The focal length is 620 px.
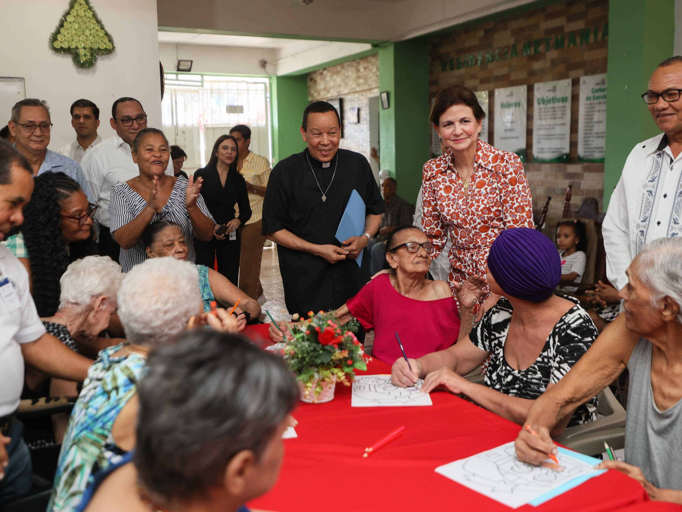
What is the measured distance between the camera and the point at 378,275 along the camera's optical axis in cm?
304

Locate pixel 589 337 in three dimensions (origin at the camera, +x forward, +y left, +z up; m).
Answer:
(2.08, -0.83, -0.27)

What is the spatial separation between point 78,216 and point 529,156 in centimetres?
644

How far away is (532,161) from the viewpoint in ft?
26.3

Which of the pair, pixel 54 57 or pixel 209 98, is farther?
pixel 209 98

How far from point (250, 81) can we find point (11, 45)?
812 cm

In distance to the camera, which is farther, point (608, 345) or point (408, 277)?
point (408, 277)

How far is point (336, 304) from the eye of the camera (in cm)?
361

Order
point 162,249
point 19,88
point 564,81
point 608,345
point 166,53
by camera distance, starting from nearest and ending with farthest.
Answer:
1. point 608,345
2. point 162,249
3. point 19,88
4. point 564,81
5. point 166,53

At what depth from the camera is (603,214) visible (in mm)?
6549

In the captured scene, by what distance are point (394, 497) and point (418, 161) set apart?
860 centimetres

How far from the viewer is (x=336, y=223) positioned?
358 cm

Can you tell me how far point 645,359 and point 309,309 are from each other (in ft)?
6.78

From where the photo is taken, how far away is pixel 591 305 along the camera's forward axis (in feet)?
14.9

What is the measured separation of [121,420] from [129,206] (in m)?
2.43

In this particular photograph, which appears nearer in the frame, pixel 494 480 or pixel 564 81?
pixel 494 480

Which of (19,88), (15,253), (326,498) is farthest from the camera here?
(19,88)

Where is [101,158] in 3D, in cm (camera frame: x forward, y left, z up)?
(434, 170, 69)

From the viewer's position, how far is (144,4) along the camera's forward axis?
6.12 m

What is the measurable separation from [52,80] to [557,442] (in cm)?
566

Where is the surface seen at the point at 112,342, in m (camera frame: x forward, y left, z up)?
(2.69, 1.00, -0.38)

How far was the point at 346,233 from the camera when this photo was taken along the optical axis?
3.57m

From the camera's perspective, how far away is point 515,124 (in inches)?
322
